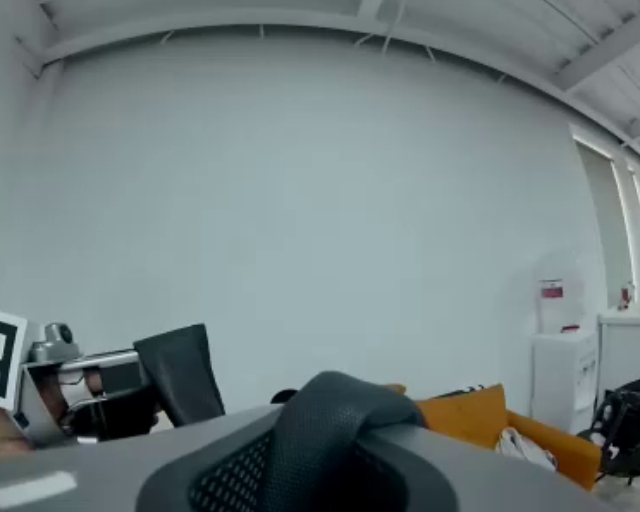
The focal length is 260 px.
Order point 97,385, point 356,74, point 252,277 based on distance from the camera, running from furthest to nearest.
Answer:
point 356,74 > point 252,277 > point 97,385

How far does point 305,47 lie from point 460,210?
1.329 meters

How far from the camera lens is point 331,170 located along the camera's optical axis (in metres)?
1.249

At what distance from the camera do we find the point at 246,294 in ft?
3.502

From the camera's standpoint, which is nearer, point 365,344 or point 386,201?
point 365,344

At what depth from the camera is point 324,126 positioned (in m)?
1.294

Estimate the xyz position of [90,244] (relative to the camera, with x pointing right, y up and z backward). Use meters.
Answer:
(-1.058, 0.079, -0.970)

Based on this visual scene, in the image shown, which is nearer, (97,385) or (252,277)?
(97,385)

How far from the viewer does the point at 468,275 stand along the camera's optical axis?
4.223 feet

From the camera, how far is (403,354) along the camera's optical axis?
3.745 ft

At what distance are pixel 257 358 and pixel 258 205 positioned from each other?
0.673 metres

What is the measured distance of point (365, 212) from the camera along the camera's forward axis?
124.0 centimetres

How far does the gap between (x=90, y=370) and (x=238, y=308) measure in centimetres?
93.7

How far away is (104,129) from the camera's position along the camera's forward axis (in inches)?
42.55

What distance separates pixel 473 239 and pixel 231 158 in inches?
52.09

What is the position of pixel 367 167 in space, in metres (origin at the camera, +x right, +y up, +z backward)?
(0.238, 0.449, -1.290)

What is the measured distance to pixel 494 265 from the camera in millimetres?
1335

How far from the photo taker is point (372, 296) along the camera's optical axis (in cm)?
116.6

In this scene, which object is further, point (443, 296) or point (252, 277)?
point (443, 296)

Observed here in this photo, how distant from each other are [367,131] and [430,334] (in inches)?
43.09

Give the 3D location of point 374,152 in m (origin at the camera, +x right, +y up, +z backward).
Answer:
(0.281, 0.544, -1.317)

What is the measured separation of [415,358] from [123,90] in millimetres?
2127

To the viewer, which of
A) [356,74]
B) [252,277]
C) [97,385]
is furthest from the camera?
[356,74]
